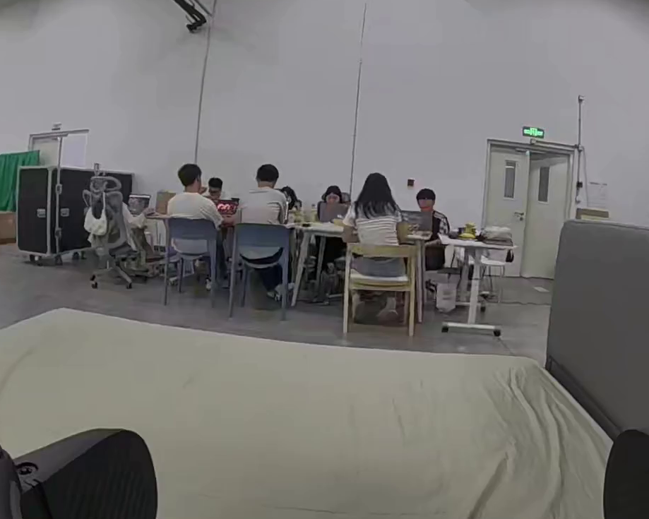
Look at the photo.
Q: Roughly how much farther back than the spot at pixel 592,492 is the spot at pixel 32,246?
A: 404.2 cm
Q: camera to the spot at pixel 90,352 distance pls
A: 118.1 cm
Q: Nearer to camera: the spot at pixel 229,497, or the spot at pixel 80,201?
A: the spot at pixel 229,497
